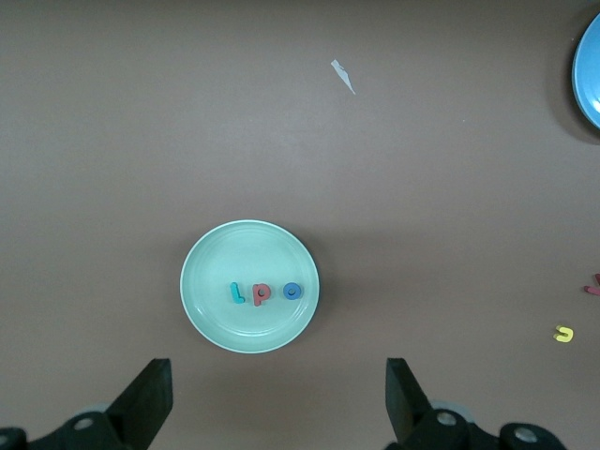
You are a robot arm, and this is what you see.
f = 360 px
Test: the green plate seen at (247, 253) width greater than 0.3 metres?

nope

